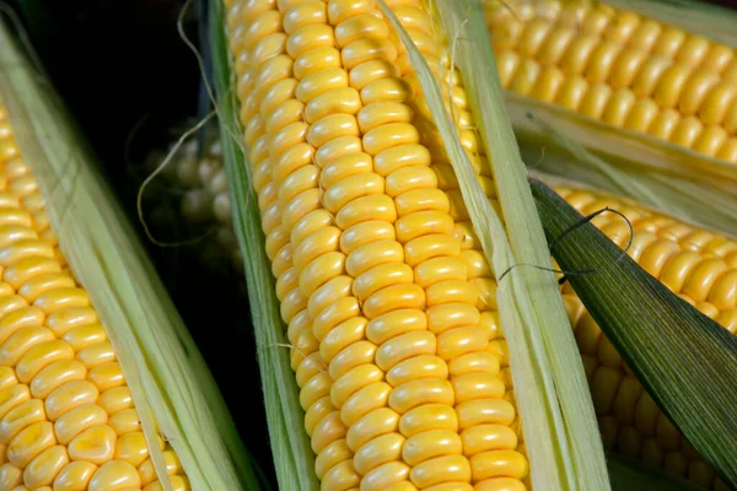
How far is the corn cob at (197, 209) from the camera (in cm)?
41.6
